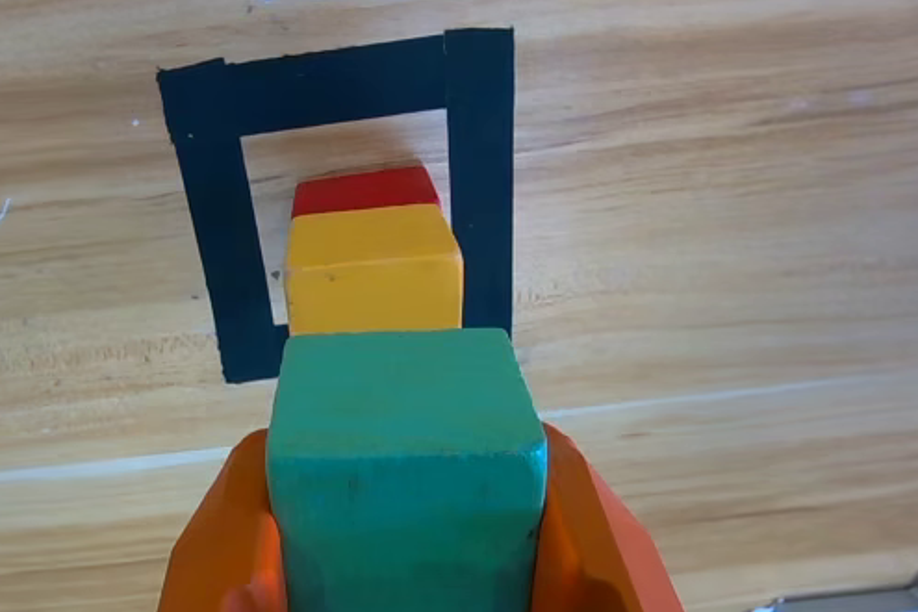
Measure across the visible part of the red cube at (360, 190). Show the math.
Physical size ≈ 4.1 cm
Opposite edges: (296, 195), (435, 185)
Size in the image = √((435 − 296)² + (195 − 185)²) = 139 px
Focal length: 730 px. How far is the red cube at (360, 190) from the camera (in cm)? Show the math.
Depth = focal length × physical size / size in the image = 730 × 4.1 / 139 = 21.5 cm
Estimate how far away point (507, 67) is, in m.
0.21
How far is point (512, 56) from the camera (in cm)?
20.9
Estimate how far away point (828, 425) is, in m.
0.28
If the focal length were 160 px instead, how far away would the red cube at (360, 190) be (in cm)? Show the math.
Depth = focal length × physical size / size in the image = 160 × 4.1 / 139 = 4.7 cm
